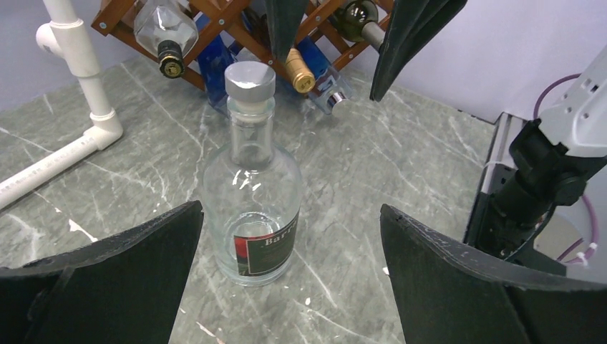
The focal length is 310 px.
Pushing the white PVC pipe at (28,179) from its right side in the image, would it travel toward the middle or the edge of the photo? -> the edge
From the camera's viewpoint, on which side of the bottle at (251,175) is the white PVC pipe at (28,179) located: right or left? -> left
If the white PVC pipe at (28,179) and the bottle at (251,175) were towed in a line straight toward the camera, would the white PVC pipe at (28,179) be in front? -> no
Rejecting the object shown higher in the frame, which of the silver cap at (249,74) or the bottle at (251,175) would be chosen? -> the bottle
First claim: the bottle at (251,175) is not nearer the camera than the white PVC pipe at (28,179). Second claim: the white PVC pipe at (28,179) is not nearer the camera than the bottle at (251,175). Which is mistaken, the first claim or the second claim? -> the first claim
